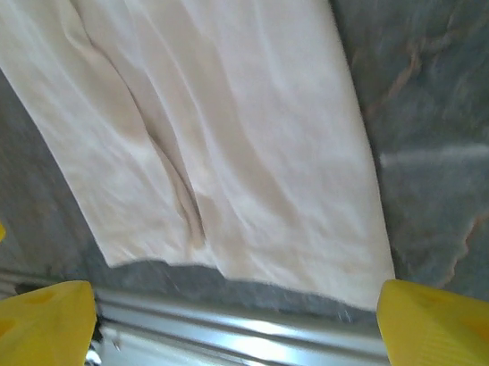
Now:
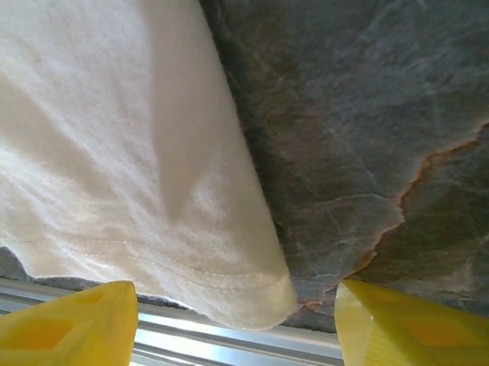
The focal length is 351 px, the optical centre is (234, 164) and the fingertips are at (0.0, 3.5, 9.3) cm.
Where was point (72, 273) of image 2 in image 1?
[254, 276]
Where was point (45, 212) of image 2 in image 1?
[251, 236]
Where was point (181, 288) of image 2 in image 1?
[330, 285]
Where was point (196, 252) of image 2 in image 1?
[346, 260]
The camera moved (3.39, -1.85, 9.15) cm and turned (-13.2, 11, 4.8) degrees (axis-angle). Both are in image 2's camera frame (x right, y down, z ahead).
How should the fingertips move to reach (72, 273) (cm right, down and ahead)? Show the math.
Same point in image 1: (254, 276)
Lens distortion: small
With the camera's turn undone = (254, 276) rotated by (13.2, -11, -4.8) degrees = (192, 193)
Shift in x = 192 - 72 = 120 px
Pixels from centre = 192 - 234 = -42 px
Depth = (focal length · move right - pixels from centre · move ahead) / shift = (351 · 3.39 - (-42) · 9.15) / 120 = (1189.89 - (-384.3)) / 120 = 1574.19 / 120 = 13.1 cm
Right of the camera = (x - centre x) · depth / focal length = (72 - 234) · 13.1 / 351 = -6.0 cm
Down from the camera = (y - centre y) · depth / focal length = (273 - 164) · 13.1 / 351 = 4.1 cm
From the fingertips = (right, down, depth) - fingertips = (-6.0, 4.1, 13.1) - (0.0, 3.5, 9.3) = (-6.0, 0.6, 3.8) cm
Between the fingers? no
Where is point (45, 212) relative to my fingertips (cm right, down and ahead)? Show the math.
Same point in image 1: (251, 236)
Lens distortion: small
With the camera's turn undone = (251, 236) rotated by (13.2, -11, -4.8) degrees = (186, 155)
Shift in x = 186 - 45 = 141 px
Pixels from centre = 186 - 234 = -48 px
Depth = (focal length · move right - pixels from centre · move ahead) / shift = (351 · 3.39 - (-48) · 9.15) / 141 = (1189.89 - (-439.2)) / 141 = 1629.09 / 141 = 11.6 cm
Right of the camera = (x - centre x) · depth / focal length = (45 - 234) · 11.6 / 351 = -6.2 cm
Down from the camera = (y - centre y) · depth / focal length = (212 - 164) · 11.6 / 351 = 1.6 cm
From the fingertips = (right, down, depth) - fingertips = (-6.2, 1.6, 11.6) - (0.0, 3.5, 9.3) = (-6.2, -1.9, 2.3) cm
Between the fingers? no
